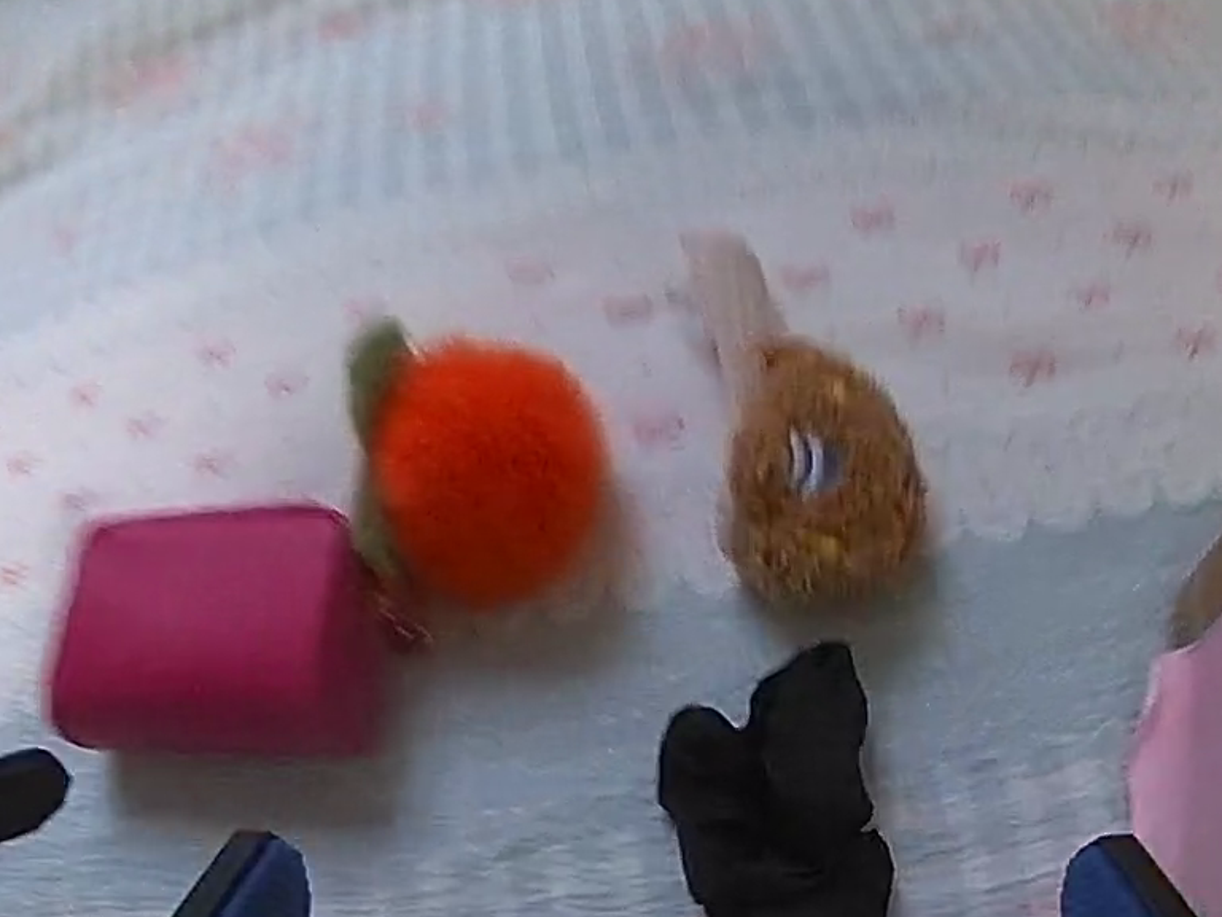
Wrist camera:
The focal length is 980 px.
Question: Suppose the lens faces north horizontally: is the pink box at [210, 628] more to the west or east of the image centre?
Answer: West

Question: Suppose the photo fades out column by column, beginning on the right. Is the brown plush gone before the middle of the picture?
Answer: Yes

